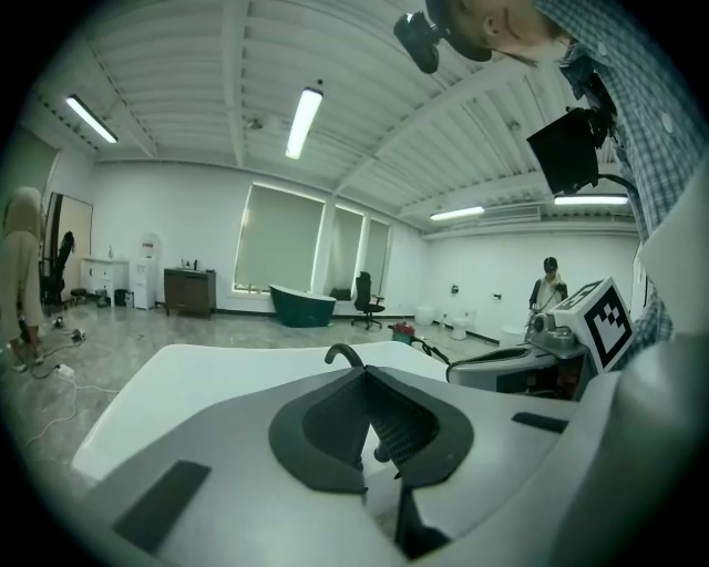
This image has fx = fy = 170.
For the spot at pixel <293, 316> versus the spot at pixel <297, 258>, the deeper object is the spot at pixel <297, 258>.
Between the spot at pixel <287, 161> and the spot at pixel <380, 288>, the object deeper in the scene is the spot at pixel <380, 288>.
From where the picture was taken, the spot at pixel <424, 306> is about 473cm away.
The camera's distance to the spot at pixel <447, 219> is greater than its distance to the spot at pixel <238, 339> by 204cm.
